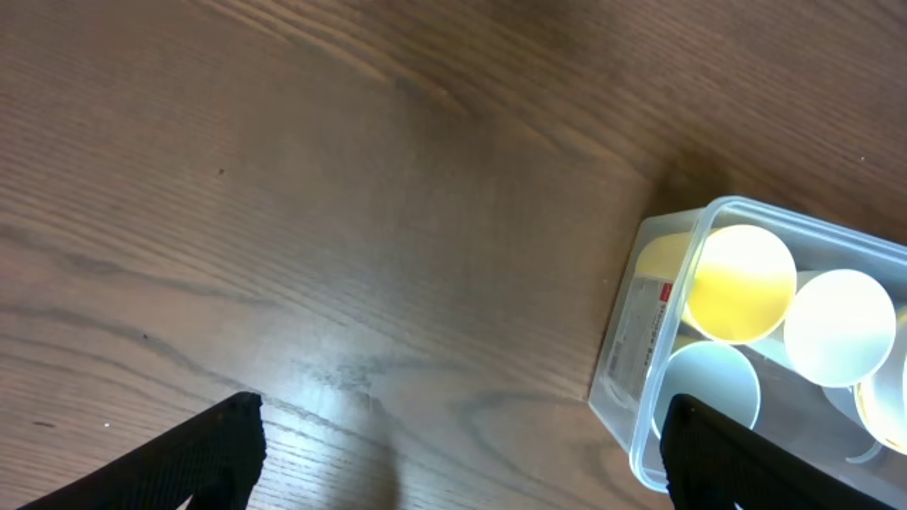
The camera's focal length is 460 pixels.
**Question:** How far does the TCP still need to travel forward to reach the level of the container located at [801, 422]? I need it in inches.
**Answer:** about 9 inches

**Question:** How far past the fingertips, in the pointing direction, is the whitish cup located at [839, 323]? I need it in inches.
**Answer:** about 7 inches

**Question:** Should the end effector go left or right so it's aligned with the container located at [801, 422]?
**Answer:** right

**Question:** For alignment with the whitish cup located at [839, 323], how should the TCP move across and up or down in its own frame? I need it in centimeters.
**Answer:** right 25 centimeters / down 10 centimeters

